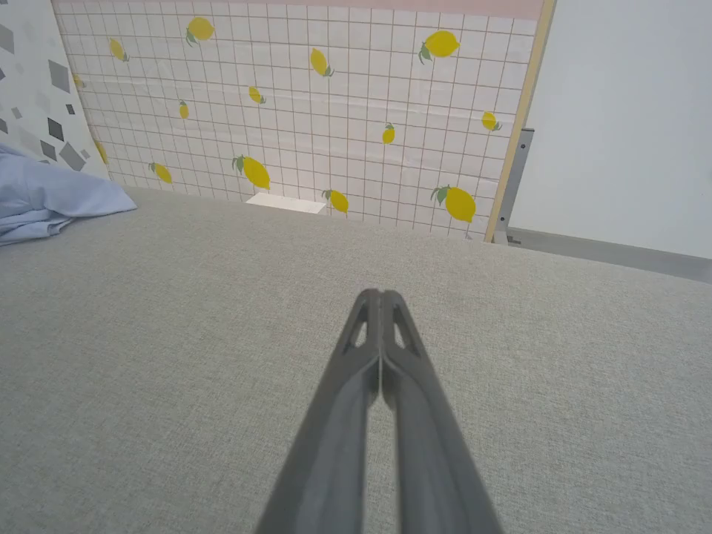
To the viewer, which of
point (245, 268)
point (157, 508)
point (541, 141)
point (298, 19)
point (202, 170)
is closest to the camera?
point (157, 508)

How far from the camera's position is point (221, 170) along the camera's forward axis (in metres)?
1.110

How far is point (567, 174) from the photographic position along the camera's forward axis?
100.0 cm

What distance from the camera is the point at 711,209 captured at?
93.1 centimetres

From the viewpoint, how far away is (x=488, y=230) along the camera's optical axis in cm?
96.3

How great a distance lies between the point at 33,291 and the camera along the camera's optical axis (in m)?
0.351

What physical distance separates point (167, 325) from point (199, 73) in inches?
35.01

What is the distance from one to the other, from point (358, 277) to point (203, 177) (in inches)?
36.97

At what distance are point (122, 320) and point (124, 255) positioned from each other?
0.363 feet

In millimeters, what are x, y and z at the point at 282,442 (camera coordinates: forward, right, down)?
(238, -46, 113)

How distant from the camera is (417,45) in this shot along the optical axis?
78.7 cm

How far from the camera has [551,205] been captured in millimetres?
1057

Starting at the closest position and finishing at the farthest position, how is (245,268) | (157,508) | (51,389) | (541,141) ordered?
1. (157,508)
2. (51,389)
3. (245,268)
4. (541,141)

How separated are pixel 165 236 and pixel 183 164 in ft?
2.663

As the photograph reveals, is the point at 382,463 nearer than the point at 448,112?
Yes

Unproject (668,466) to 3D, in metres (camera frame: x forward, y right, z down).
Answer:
(0.224, 0.203, 0.130)

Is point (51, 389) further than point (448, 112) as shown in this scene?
No

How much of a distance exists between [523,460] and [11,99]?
5.629 ft

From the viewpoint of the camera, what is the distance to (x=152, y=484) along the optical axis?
0.218 metres

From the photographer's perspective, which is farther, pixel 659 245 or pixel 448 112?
pixel 659 245

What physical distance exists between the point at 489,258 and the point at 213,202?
39.8cm

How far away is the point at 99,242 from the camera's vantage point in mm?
425

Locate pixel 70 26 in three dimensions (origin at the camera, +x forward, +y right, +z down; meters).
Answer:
(0.990, -0.785, -0.663)
